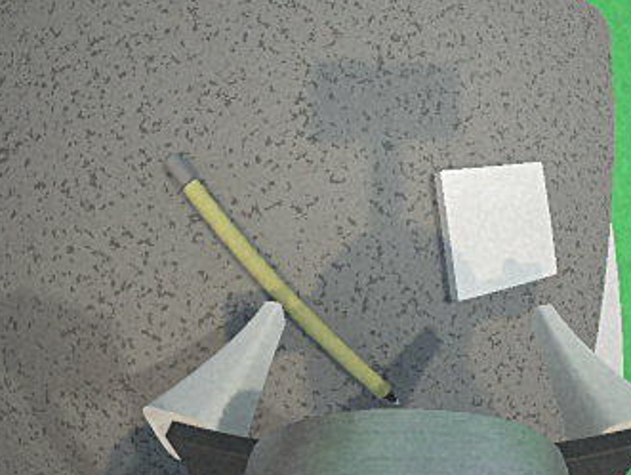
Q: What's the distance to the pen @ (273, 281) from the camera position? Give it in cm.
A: 15.9 cm
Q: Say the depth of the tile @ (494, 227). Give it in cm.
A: 17.2 cm
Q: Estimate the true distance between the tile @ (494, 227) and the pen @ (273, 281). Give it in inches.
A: 4.0 in
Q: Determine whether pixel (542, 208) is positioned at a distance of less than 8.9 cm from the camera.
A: no
